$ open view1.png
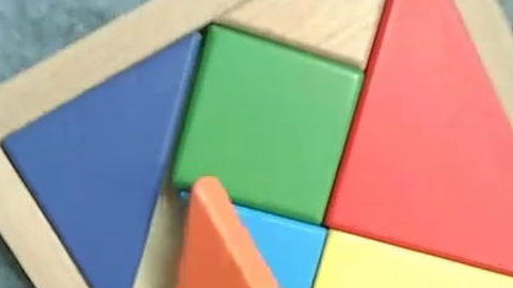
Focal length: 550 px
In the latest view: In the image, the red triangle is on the right.
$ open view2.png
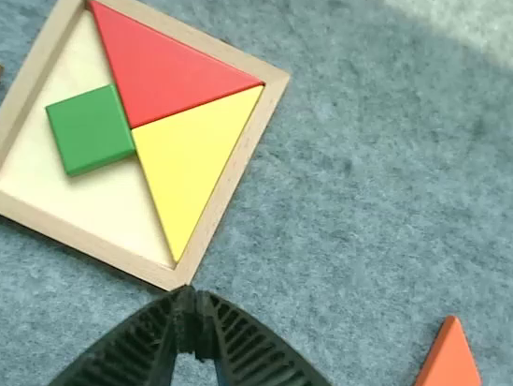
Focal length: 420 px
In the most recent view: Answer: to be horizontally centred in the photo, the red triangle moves right.
